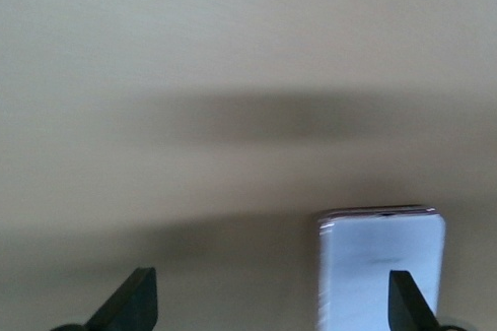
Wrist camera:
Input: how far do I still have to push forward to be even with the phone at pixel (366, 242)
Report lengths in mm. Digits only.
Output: 63
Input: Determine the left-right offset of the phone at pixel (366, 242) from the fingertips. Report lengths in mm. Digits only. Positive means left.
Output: -50
